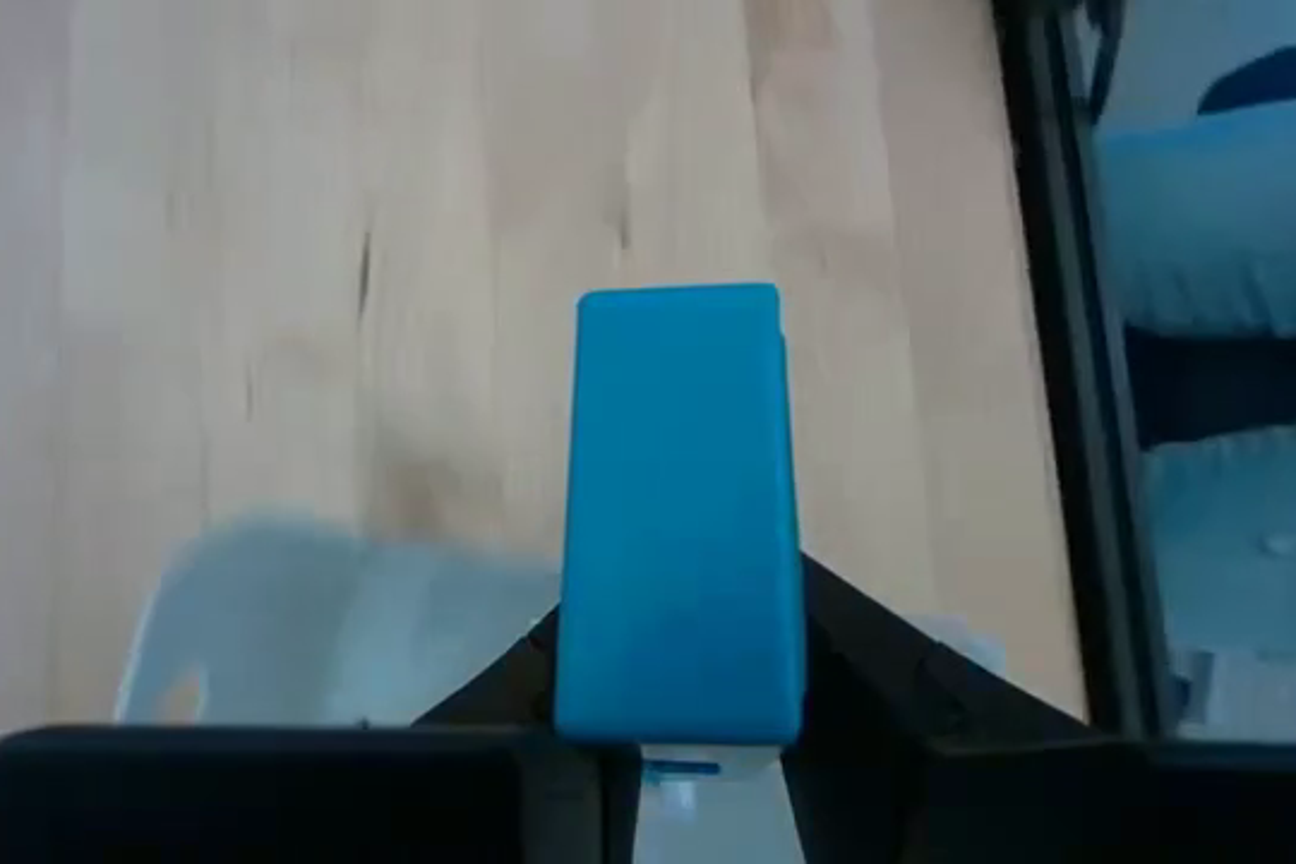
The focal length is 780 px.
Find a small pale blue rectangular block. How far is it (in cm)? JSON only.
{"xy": [682, 567], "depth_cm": 6.3}
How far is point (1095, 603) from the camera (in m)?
0.258
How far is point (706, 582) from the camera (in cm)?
6.2
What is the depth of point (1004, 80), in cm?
28.8
